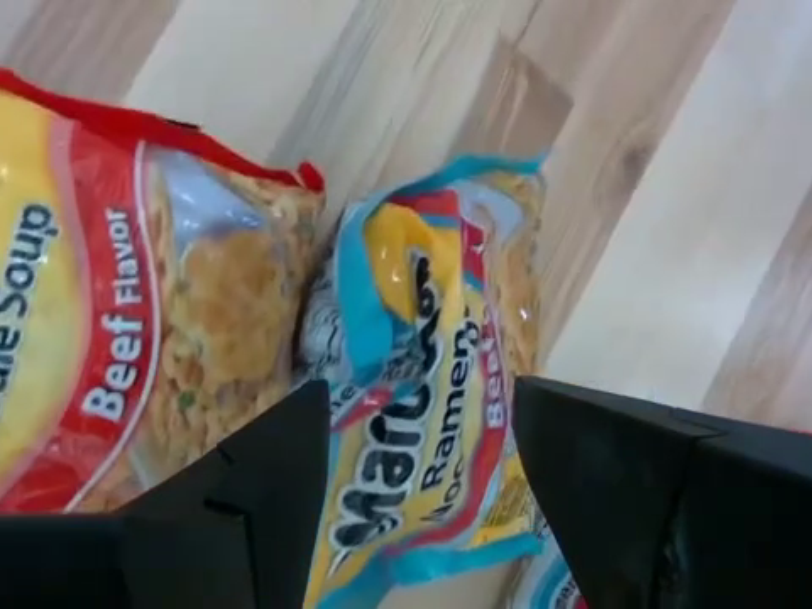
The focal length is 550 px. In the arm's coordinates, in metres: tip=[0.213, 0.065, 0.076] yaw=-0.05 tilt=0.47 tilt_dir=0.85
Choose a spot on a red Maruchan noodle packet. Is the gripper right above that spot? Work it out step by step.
Red Maruchan noodle packet: at (70, 252)
Spot straight below the gripper: (388, 393)
Error right in the picture ≈ -0.073 m
Error up in the picture ≈ 0.033 m
Picture right, in the arm's axes = (cos(yaw), sin(yaw)) = (cos(-0.05), sin(-0.05)) = (0.999, -0.050)
Picture up, in the arm's axes = (-sin(yaw), cos(yaw)) = (0.050, 0.999)
Move = error right · picture right + error up · picture up = -0.073 · (0.999, -0.050) + 0.033 · (0.050, 0.999) = (-0.071, 0.037) m
New position = tip + move = (0.213, 0.065) + (-0.071, 0.037) = (0.142, 0.102) m
Length of the move = √((-0.071)² + 0.037²) = 0.080 m
Lined up (within 0.02 m)? 0.080 ≥ 0.02, so no
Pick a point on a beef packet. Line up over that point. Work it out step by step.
Beef packet: at (420, 327)
Spot straight below the gripper: (388, 393)
Error right in the picture ≈ 0.007 m
Error up in the picture ≈ 0.015 m
Picture right, in the arm's axes = (cos(yaw), sin(yaw)) = (cos(-0.05), sin(-0.05)) = (0.999, -0.050)
Picture up, in the arm's axes = (-sin(yaw), cos(yaw)) = (0.050, 0.999)
Move = error right · picture right + error up · picture up = 0.007 · (0.999, -0.050) + 0.015 · (0.050, 0.999) = (0.008, 0.015) m
New position = tip + move = (0.213, 0.065) + (0.008, 0.015) = (0.221, 0.080) m
Length of the move = √(0.008² + 0.015²) = 0.017 m
Lined up before the move (within 0.02 m)? 0.017 < 0.02, so yes
